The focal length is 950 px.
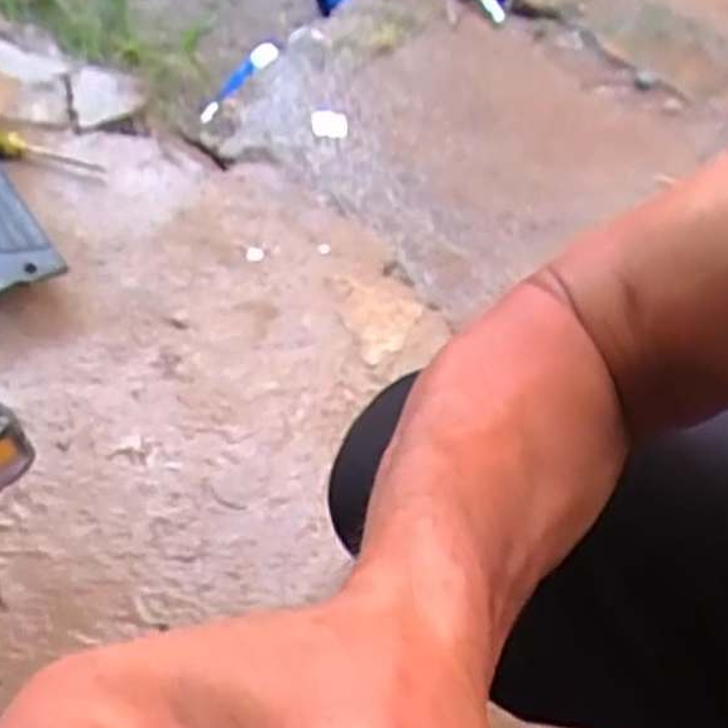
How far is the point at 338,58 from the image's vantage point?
1.38 m

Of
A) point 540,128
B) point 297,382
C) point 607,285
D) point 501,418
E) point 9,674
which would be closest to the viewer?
point 501,418

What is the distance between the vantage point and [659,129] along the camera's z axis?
142.8cm

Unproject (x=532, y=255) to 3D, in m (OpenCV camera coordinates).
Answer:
(0.238, -0.152, 1.344)

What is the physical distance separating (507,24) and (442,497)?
1378mm

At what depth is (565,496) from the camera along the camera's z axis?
1.099ft

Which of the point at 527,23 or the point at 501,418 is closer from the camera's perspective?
the point at 501,418

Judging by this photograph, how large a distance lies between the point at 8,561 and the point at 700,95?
1.21 metres

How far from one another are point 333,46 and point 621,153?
0.45 meters

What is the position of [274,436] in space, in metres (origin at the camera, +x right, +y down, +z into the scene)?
(-0.082, 0.066, 0.870)

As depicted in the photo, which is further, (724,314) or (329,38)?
(329,38)

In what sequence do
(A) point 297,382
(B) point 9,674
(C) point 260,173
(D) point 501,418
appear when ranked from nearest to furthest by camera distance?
(D) point 501,418 → (B) point 9,674 → (A) point 297,382 → (C) point 260,173

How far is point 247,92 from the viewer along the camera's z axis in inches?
54.53

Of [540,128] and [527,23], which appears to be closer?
[540,128]

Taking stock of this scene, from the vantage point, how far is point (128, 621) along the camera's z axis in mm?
758

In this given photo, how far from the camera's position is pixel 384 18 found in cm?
145.2

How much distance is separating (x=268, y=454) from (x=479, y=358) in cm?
52.5

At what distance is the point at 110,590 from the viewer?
765 mm

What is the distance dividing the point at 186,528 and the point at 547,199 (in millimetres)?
760

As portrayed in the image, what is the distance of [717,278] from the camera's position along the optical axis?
0.33 meters

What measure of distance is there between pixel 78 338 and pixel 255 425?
7.63 inches

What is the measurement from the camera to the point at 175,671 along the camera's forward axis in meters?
0.17

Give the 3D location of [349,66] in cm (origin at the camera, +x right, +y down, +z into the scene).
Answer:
(-2.1, -43.2, 136.8)
